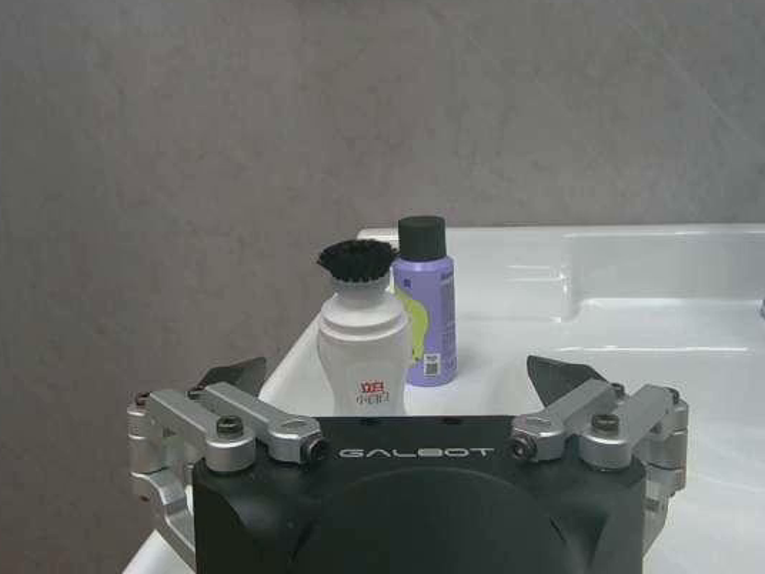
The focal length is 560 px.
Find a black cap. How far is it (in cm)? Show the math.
Location: (421, 234)
Endpoints: (398, 238), (444, 238)
Size in the image = 444 - 398 = 46 px
Actual size ~ 3.2 cm
Distance from the camera = focal length * actual size / size in the image = 560 * 3.2 / 46 = 39.0 cm
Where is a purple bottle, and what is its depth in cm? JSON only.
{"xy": [421, 270], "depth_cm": 39.2}
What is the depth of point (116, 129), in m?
0.641
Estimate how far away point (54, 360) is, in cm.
75.2
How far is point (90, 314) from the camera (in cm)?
71.9
